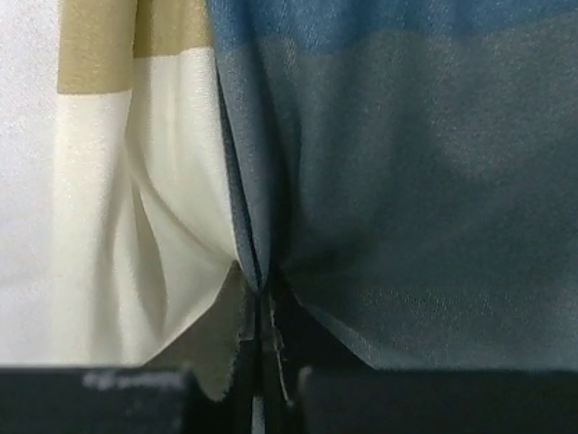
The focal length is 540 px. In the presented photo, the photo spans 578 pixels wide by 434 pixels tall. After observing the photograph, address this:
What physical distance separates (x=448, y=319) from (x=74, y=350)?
97 mm

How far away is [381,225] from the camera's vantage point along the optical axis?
0.130 meters

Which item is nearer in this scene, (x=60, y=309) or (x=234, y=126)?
(x=234, y=126)

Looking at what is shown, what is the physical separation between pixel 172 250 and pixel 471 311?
0.257 ft

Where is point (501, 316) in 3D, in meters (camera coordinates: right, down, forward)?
(0.055, 0.026, 0.144)

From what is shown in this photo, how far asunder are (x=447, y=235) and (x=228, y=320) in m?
0.061

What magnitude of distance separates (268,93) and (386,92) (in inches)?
0.99

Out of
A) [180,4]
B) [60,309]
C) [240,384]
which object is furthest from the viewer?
[60,309]

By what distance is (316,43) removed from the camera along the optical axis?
109mm

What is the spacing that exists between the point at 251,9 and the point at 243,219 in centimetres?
4.4

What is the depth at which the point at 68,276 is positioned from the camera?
12.8 centimetres

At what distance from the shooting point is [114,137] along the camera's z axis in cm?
11.3

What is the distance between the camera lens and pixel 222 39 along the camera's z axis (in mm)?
105

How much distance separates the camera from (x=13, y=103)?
4.52 inches

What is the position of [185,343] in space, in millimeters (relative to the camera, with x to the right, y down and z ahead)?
(-17, 21, 91)

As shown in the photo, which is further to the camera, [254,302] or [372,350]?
[372,350]

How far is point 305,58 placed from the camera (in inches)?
4.37

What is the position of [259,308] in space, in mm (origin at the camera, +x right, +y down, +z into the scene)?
(-6, 18, 109)

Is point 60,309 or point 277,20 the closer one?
point 277,20

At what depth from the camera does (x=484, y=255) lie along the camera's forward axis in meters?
0.137

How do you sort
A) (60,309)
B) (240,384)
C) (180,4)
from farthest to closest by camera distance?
(60,309), (180,4), (240,384)

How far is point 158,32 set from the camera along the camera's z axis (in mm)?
110

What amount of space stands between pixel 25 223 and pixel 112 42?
0.050 metres
